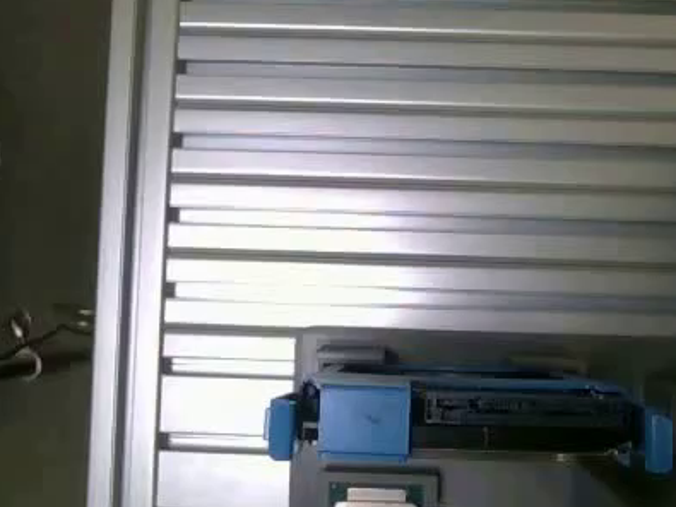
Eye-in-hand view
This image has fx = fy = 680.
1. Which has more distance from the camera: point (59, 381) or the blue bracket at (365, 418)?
It's point (59, 381).
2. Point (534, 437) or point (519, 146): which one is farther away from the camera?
Point (519, 146) is more distant.
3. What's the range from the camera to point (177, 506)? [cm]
The camera is 36 cm from point (177, 506).
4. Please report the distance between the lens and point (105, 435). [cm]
Close to 36 cm.
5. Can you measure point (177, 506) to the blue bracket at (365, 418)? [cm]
21 cm
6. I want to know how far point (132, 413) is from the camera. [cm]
Maybe 36 cm.
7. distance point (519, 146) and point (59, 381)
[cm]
They're about 111 cm apart.
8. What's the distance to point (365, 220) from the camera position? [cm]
About 35 cm.
